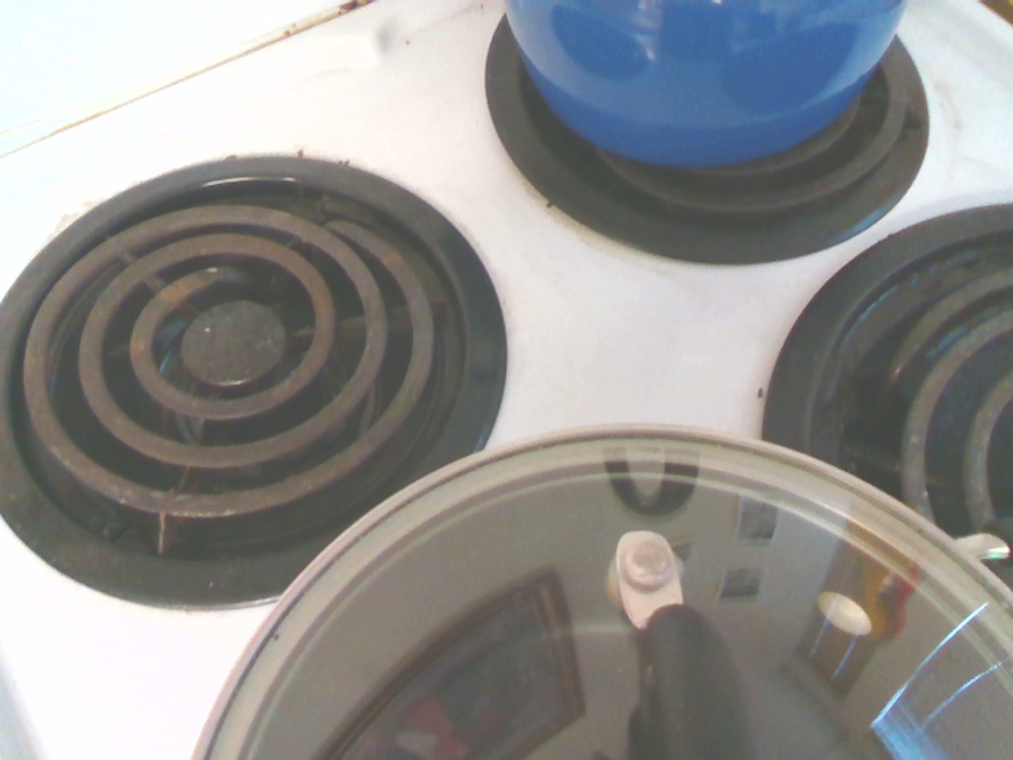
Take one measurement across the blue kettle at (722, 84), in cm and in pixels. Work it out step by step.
Actual span: about 12.1 cm
Edges: (535, 84), (865, 84)
Span in the image = 865 - 535 = 330 px
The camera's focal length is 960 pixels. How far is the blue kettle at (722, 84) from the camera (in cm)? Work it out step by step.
Depth = focal length * actual span / span in the image = 960 * 12.1 / 330 = 35.2 cm
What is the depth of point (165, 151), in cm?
38.4
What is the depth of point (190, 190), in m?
0.371
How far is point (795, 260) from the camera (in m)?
0.364
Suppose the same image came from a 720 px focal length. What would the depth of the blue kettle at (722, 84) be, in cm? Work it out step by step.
Depth = focal length * actual span / span in the image = 720 * 12.1 / 330 = 26.4 cm
